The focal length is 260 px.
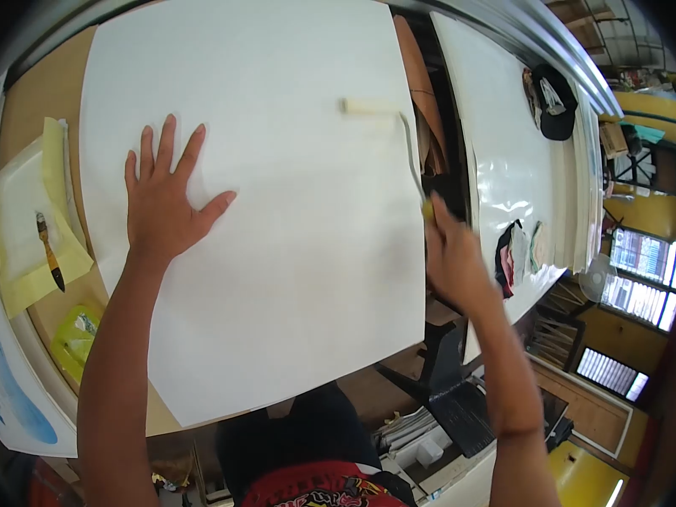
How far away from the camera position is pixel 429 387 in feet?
3.481

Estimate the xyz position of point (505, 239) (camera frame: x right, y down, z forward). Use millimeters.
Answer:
(386, -36, 507)

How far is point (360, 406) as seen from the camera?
130.8 centimetres

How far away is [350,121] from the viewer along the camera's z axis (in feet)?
1.136

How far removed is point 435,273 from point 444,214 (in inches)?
3.15

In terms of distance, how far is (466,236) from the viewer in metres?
0.279

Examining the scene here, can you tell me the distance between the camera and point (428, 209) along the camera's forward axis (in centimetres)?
33.9

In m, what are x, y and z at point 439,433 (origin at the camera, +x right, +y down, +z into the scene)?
(0.756, 1.326, 1.471)

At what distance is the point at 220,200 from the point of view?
0.291 metres

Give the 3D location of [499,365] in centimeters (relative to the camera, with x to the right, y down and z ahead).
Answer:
(19.3, 13.2, 24.4)

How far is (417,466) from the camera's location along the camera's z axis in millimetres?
1312

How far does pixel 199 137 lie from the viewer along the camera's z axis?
0.266 m

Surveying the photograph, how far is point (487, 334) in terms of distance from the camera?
0.256 meters

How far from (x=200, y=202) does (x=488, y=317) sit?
0.378 m

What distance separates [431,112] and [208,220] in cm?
44.8
